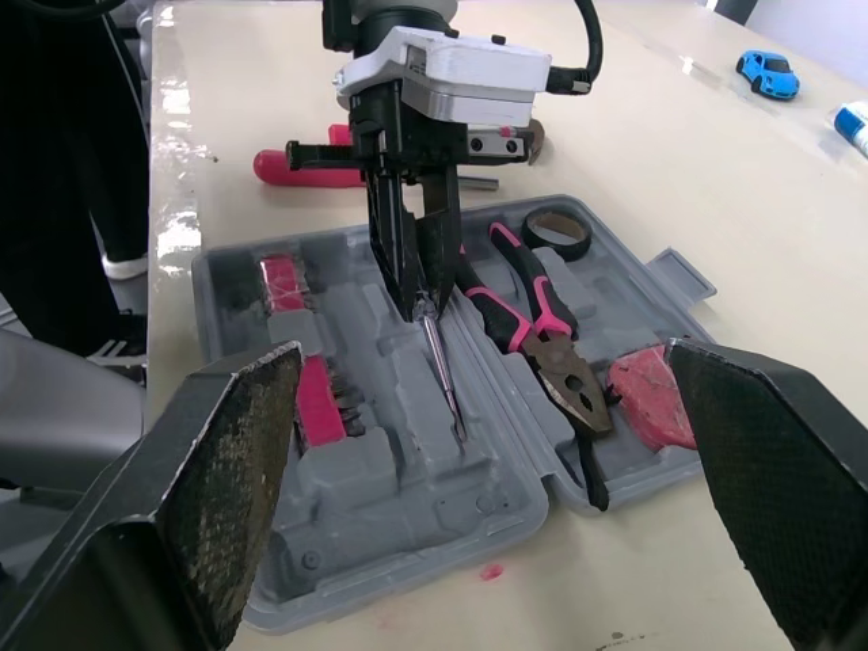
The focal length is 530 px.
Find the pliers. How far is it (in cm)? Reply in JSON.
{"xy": [567, 379], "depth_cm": 25.4}
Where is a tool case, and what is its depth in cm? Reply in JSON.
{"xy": [387, 507], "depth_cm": 20.5}
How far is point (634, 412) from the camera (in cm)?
24.3
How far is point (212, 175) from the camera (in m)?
0.376
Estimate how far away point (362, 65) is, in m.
0.223
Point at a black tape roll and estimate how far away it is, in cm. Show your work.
Position in the image: (567, 224)
Opposite edges: (523, 220), (589, 245)
Apparent span = √((589 − 523)² + (245 − 220)²) = 71 px
Real span ≈ 4.4 cm
Distance = focal length × real span / apparent span = 530 × 4.4 / 71 = 32.8 cm
